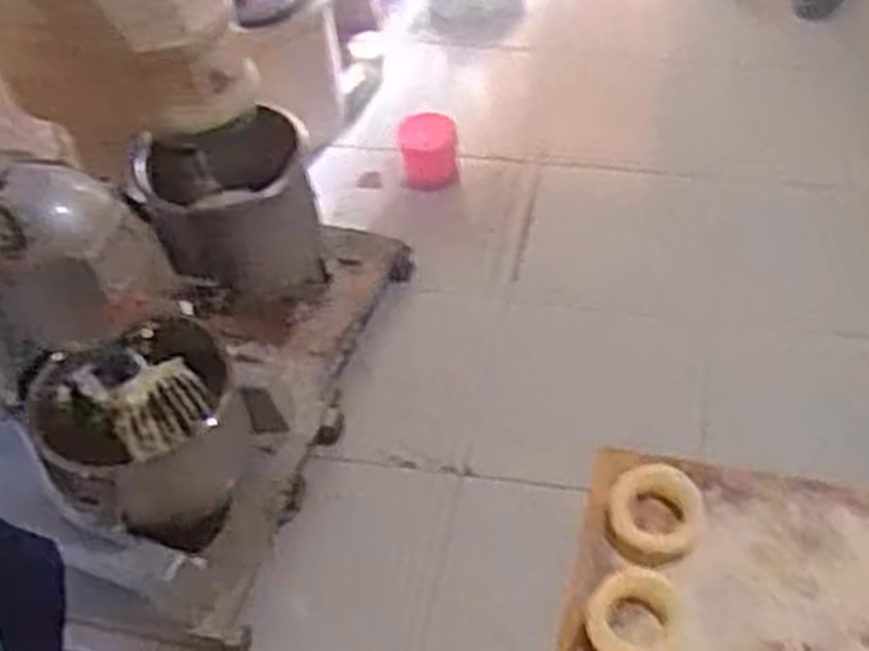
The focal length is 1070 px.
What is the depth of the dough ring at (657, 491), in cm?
73.2
